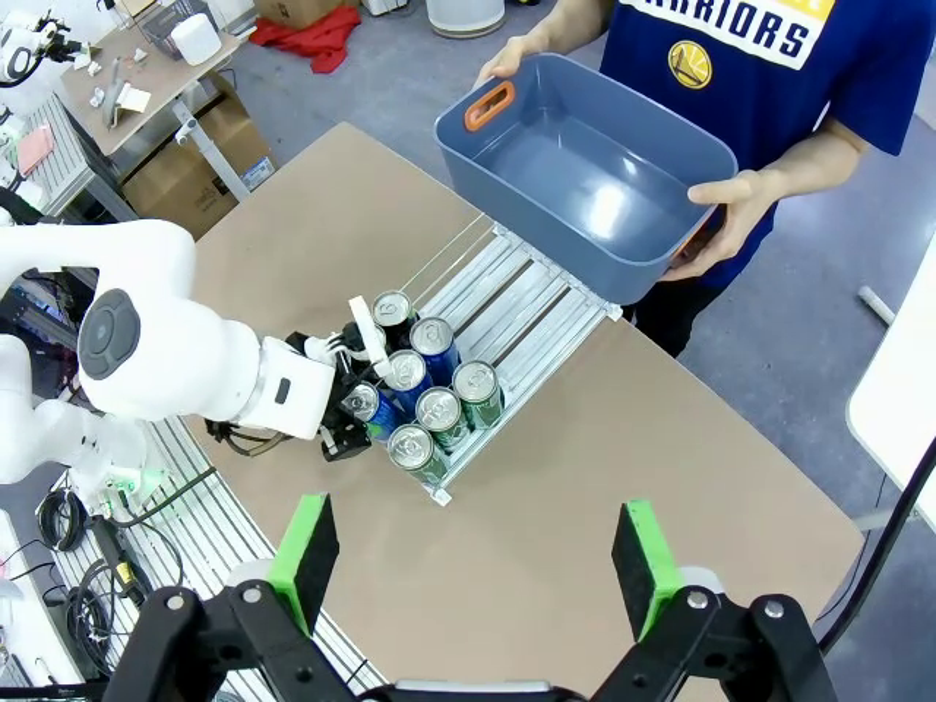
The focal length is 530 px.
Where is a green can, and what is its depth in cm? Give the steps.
Location: (476, 383)
Opposite edges: (462, 402), (498, 384)
Size in pixels = sqrt((498 - 462)**2 + (402 - 384)**2) = 40 px
Physical size ~ 4.6 cm
Distance = focal length * physical size / size in pixels = 530 * 4.6 / 40 = 61.0 cm
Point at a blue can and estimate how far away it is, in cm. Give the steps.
Location: (430, 335)
Opposite edges: (424, 359), (454, 340)
Size in pixels = sqrt((454 - 424)**2 + (359 - 340)**2) = 36 px
Physical size ~ 4.2 cm
Distance = focal length * physical size / size in pixels = 530 * 4.2 / 36 = 61.8 cm
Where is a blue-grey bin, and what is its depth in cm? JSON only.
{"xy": [563, 154], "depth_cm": 60.6}
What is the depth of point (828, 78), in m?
0.431
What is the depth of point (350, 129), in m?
0.974
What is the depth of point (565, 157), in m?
0.603
